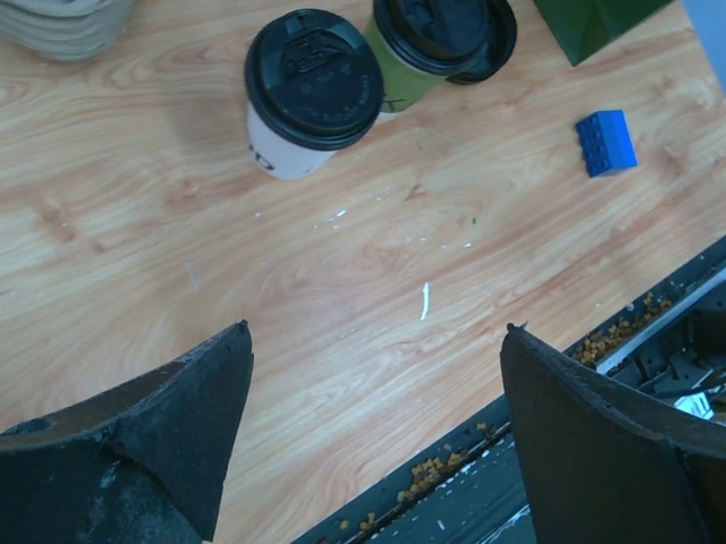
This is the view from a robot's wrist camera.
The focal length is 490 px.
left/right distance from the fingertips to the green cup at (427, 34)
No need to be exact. Right 3 cm
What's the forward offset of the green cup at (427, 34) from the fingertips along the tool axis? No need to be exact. 26 cm
